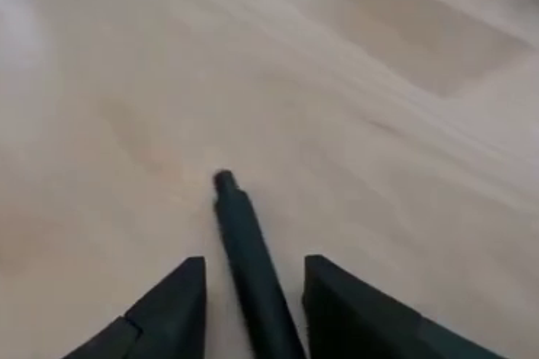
> Give the sideways, vertical and forward/back distances from the fingertips to the black pen at (249,266). Answer in a sentence.
Head 0.1 cm to the left, 0.2 cm up and 0.0 cm forward.
